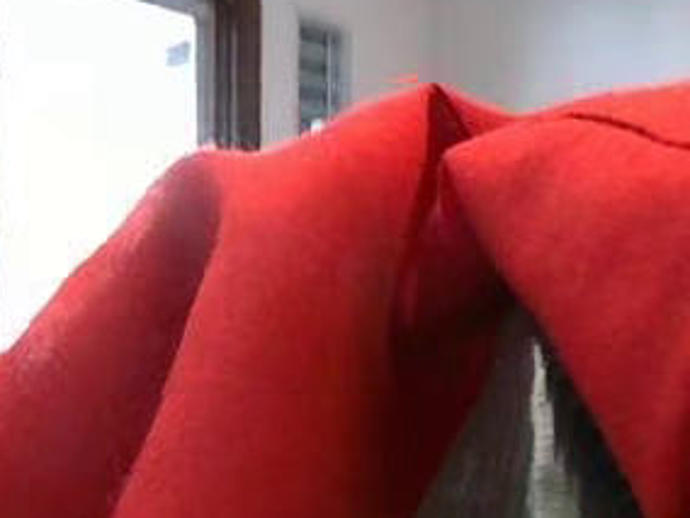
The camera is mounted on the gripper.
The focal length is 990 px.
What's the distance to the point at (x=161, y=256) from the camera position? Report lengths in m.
0.091 m.
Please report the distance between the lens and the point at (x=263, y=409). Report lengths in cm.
7.6 cm.
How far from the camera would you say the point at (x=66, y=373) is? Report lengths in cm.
9.1 cm.
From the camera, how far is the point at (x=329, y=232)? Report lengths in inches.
3.3 in.
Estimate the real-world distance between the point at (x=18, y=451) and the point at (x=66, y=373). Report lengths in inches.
0.3 in.
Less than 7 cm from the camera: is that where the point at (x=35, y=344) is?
Nope.
